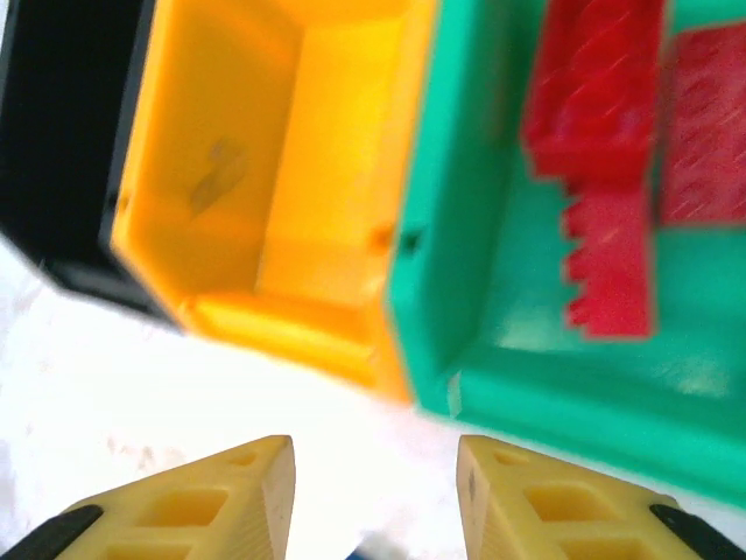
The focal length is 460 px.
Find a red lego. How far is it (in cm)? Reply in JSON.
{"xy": [589, 117], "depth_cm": 12.8}
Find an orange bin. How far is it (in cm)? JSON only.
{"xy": [273, 128], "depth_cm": 23.3}
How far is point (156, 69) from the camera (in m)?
0.18
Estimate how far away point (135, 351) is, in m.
0.29
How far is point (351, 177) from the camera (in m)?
0.22
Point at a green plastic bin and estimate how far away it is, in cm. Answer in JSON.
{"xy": [654, 407], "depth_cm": 13.1}
